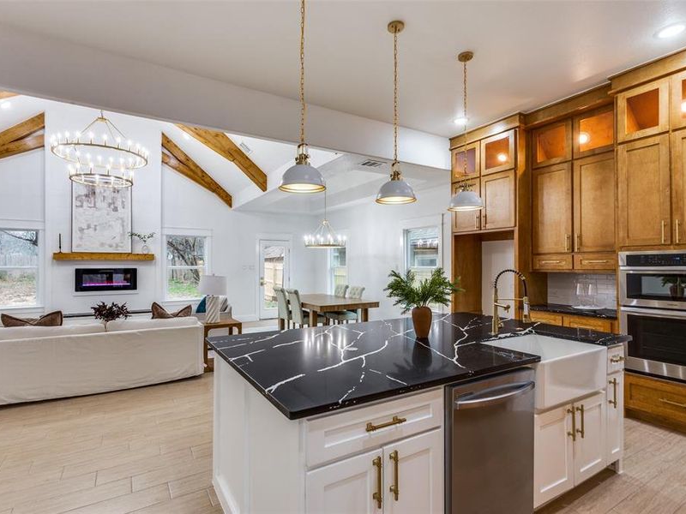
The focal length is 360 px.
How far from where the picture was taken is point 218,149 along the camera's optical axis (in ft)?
20.6

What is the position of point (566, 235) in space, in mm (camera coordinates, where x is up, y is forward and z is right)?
(224, 3682, 2283)

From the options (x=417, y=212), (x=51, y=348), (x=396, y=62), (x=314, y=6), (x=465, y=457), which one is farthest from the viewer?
(x=417, y=212)

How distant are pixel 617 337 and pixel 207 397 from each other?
3.63 m

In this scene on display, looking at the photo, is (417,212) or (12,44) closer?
(12,44)

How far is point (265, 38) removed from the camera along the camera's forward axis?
2.57 metres

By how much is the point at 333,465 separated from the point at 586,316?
3.15 m

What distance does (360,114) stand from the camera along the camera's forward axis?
3.84m

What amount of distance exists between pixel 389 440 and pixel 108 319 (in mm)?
4557

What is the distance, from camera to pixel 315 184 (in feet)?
6.90

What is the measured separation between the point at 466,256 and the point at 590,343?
8.65ft

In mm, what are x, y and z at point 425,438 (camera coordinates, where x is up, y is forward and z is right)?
(-749, 1482, 342)

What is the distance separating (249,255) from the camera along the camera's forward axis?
8.54 metres

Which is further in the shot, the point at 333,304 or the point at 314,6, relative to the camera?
the point at 333,304

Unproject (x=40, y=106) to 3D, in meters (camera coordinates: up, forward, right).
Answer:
(2.54, 6.00, -5.10)

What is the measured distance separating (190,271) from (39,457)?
5623 mm

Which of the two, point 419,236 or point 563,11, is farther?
point 419,236

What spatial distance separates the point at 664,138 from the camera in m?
2.90

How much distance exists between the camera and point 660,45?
273 cm

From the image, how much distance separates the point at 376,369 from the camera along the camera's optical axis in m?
1.61

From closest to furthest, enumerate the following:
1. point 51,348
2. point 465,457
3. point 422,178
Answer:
1. point 465,457
2. point 51,348
3. point 422,178

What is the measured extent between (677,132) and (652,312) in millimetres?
1440

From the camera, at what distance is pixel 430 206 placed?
18.8ft
